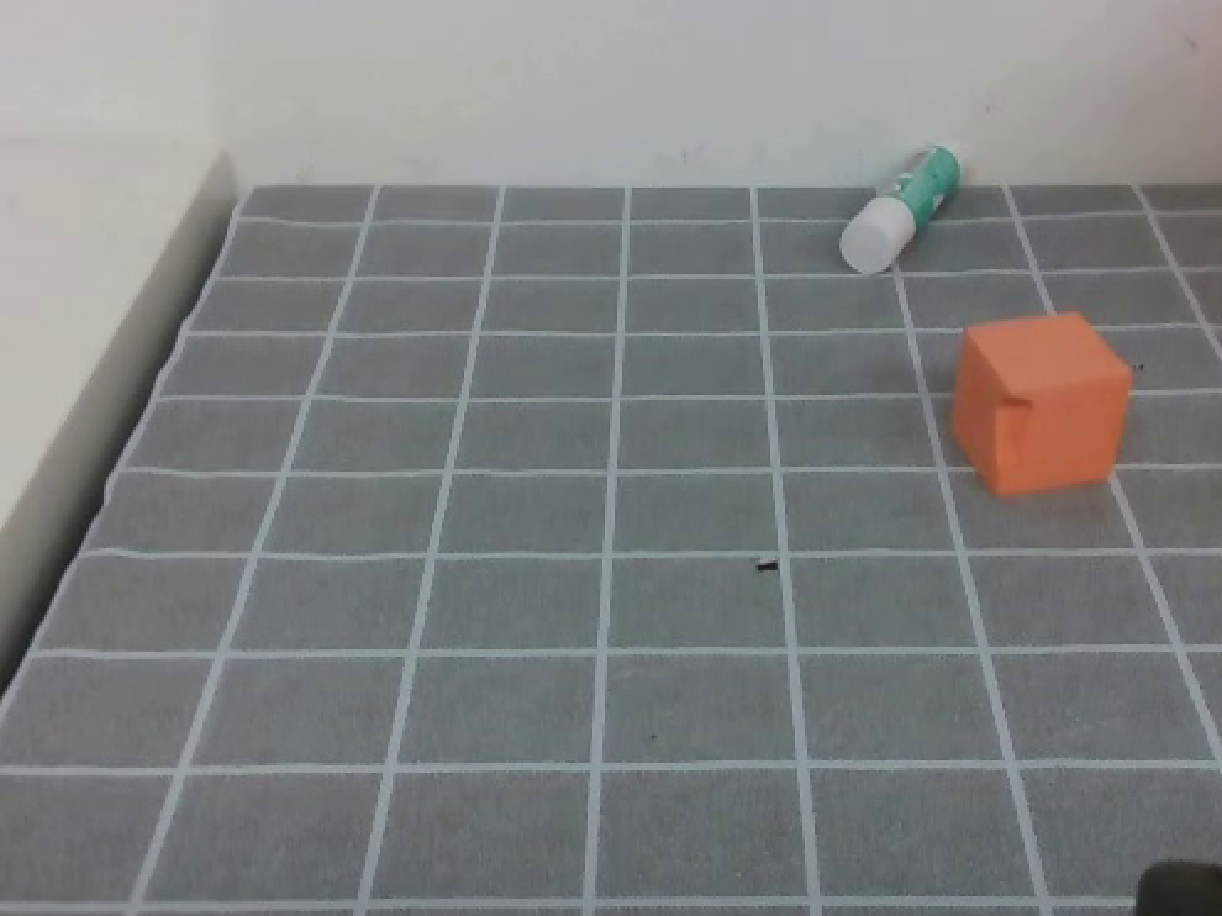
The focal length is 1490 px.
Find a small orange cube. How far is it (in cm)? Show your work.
Location: (1040, 401)
Opposite edges: (954, 414), (1130, 393)
Size in pixels = √((1130 - 954)² + (414 - 393)²) = 177 px
Actual size ≈ 5.2 cm
Depth = focal length × actual size / size in pixels = 1490 × 5.2 / 177 = 43.8 cm
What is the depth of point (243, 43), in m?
0.56
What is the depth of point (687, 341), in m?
0.50
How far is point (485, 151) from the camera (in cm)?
58.4
